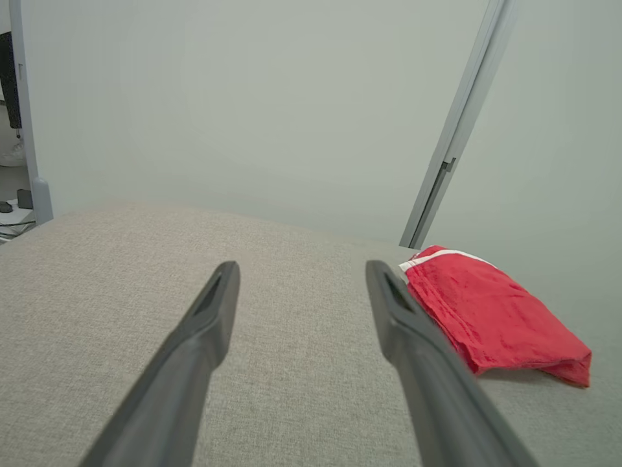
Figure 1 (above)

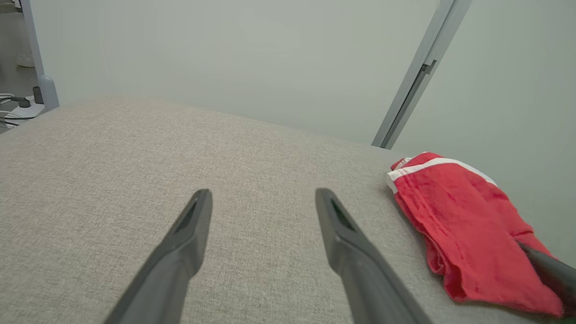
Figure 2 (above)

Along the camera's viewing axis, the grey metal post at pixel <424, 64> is 72 centimeters out.
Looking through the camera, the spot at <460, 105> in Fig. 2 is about 77 centimeters away.
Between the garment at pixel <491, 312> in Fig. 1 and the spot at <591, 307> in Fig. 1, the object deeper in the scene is the spot at <591, 307> in Fig. 1.
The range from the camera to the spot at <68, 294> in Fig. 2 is 14 centimeters.
